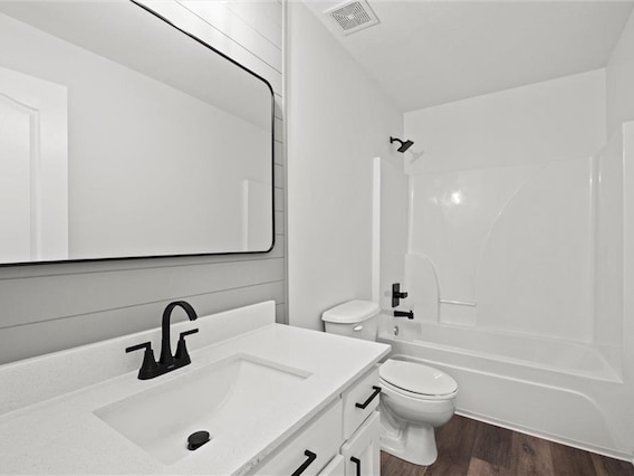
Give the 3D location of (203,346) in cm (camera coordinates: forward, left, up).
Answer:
(120, 41, -40)

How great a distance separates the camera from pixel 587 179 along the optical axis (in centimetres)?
253

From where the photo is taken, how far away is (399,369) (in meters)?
2.04

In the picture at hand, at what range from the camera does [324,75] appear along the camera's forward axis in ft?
6.53

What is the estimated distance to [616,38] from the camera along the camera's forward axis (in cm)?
212

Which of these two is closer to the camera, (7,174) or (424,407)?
(7,174)

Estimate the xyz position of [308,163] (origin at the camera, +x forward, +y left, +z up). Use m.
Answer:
(1.85, 0.05, 0.41)

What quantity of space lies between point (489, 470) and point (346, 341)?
124 centimetres

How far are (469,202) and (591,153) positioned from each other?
91cm

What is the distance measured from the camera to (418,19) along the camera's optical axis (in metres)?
1.92

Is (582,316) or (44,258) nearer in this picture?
(44,258)

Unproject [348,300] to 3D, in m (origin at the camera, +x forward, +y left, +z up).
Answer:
(2.21, -0.21, -0.41)

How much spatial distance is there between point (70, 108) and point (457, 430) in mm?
2513

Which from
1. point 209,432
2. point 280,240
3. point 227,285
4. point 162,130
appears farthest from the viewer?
point 280,240

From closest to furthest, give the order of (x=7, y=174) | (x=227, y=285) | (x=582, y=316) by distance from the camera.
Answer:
(x=7, y=174), (x=227, y=285), (x=582, y=316)

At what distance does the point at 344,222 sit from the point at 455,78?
155 cm

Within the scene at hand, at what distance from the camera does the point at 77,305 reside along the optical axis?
0.90 metres

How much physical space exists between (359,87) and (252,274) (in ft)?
5.52

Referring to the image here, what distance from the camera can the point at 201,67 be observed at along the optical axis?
1.24 m

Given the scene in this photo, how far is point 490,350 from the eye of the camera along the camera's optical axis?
8.87 feet

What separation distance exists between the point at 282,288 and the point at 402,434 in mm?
1111

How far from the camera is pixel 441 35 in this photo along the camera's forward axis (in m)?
2.08

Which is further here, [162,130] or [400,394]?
[400,394]
